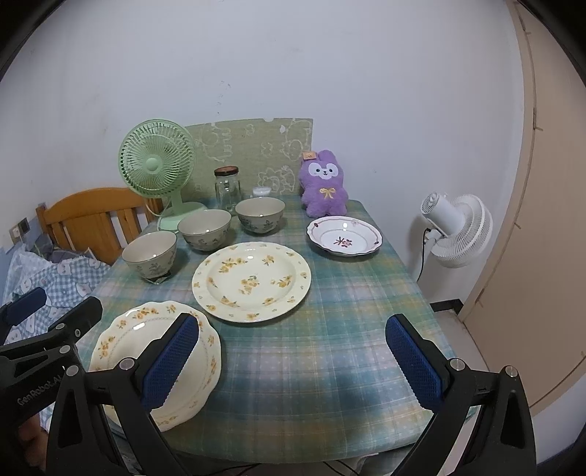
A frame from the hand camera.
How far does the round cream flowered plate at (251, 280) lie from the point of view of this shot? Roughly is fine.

41 cm.

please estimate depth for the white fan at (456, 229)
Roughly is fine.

It's about 62 cm away.

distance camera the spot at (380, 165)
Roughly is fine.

Looks like 71 cm.

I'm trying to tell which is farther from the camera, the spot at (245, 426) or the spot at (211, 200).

The spot at (211, 200) is further.

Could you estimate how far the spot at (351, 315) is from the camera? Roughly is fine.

That's 35 cm.

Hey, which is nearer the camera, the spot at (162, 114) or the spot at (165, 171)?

The spot at (165, 171) is nearer.

